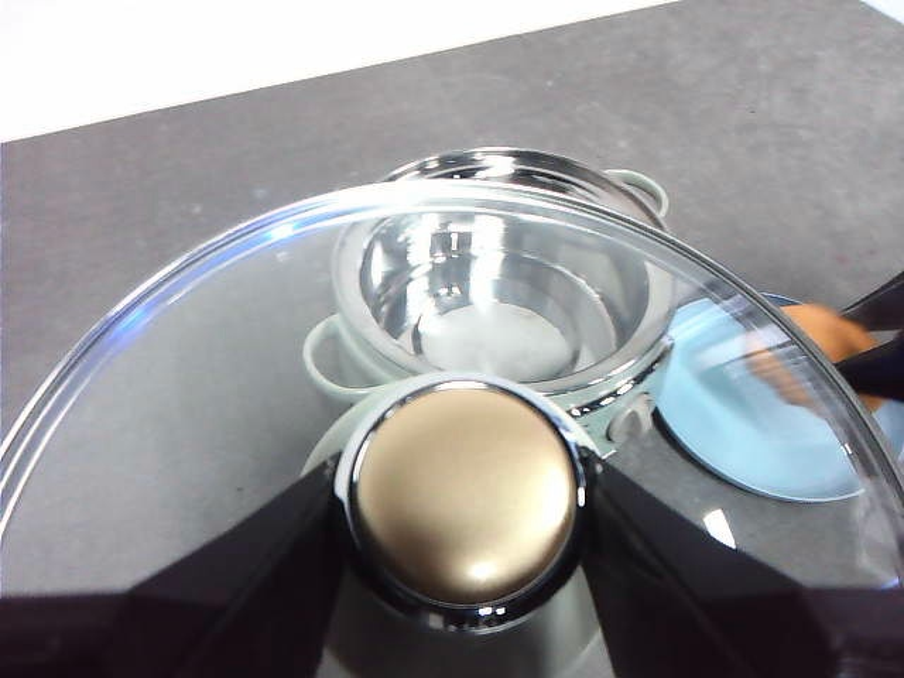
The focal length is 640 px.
The width across the round knob works out to 3.6 cm.
Of the two, the round knob and the lid @ (187,410), the farther is the lid.
